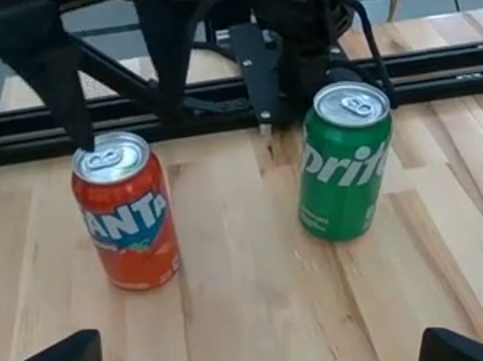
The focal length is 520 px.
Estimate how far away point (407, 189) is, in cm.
49.1
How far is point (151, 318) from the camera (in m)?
0.419
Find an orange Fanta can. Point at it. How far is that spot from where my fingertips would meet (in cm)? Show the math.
Where the fingertips would meet: at (268, 347), depth ~ 10.9 cm
Orange Fanta can: at (128, 210), depth ~ 36.2 cm
Forward = object depth - fingertip depth = 36.2 - 10.9 = 25.3 cm
Right of the fingertips ~ -7.2 cm
Down from the fingertips ~ -5.3 cm
Total distance = sqrt(forward**2 + right**2 + down**2) = sqrt(25.3**2 + (-7.2)**2 + (-5.3)**2) = 26.8 cm
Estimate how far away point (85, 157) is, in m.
0.365
